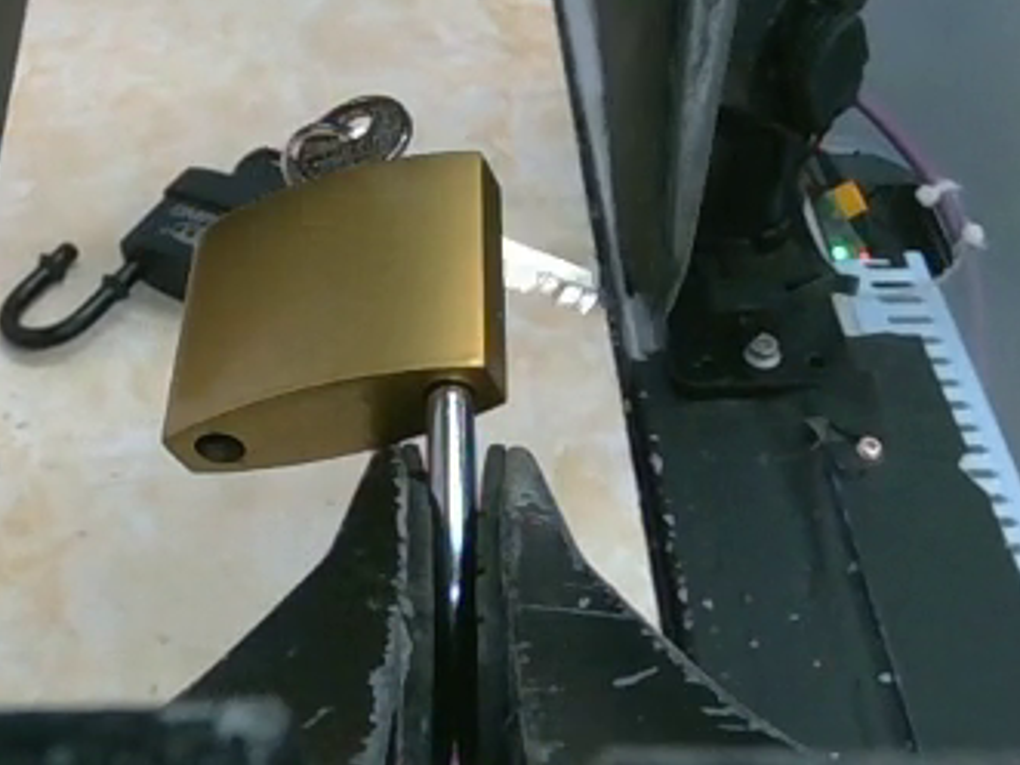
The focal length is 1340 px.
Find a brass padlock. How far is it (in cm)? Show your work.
Location: (346, 285)
Endpoints: (178, 339), (504, 285)
Size in pixels = sqrt((504 - 178)^2 + (339 - 285)^2) = 330 px
Actual size: about 3.7 cm
Distance from the camera = focal length * actual size / size in pixels = 1340 * 3.7 / 330 = 15.0 cm
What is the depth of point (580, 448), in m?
0.474
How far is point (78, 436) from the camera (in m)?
0.469
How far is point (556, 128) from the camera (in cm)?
60.5
